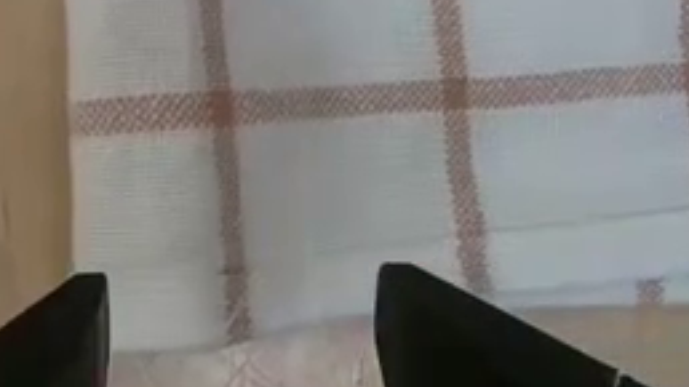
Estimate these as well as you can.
* **straight-line distance point (x=623, y=246) to point (x=105, y=182) (millimetres):** 116
* **point (x=105, y=182) depth value (millimetres):** 171
* **point (x=570, y=105) camera distance (millimetres):** 201
* **sensor-to-point (x=158, y=126) distance (millimetres):** 173
